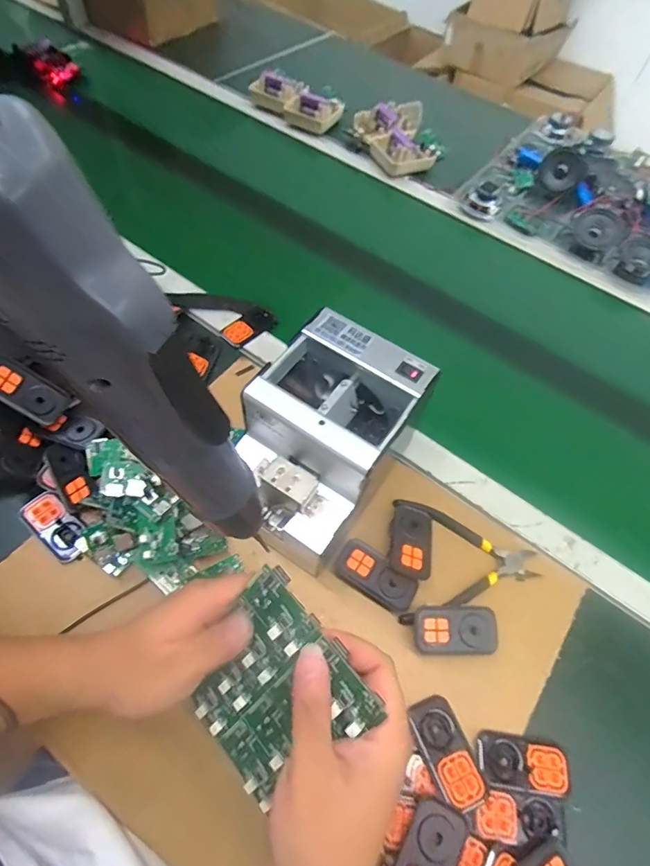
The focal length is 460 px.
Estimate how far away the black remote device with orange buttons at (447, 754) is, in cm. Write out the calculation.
Edges: (421, 700), (475, 809)
True span ≈ 9.6 cm
Span in pixels = √((475 − 421)² + (809 − 700)²) = 122 px
Depth = focal length × true span ÷ span in pixels = 460 × 9.6 ÷ 122 = 36.2 cm
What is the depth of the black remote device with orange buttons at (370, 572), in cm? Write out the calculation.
Edges: (339, 553), (412, 602)
True span ≈ 8.2 cm
Span in pixels = √((412 − 339)² + (602 − 553)²) = 88 px
Depth = focal length × true span ÷ span in pixels = 460 × 8.2 ÷ 88 = 42.9 cm
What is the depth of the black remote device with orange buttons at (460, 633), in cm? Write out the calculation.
Edges: (412, 631), (497, 629)
True span ≈ 7.6 cm
Span in pixels = √((497 − 412)² + (631 − 629)²) = 85 px
Depth = focal length × true span ÷ span in pixels = 460 × 7.6 ÷ 85 = 41.1 cm
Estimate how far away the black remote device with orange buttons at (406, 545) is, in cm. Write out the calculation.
Edges: (413, 507), (408, 577)
True span ≈ 6.9 cm
Span in pixels = √((413 − 408)² + (577 − 507)²) = 70 px
Depth = focal length × true span ÷ span in pixels = 460 × 6.9 ÷ 70 = 45.3 cm
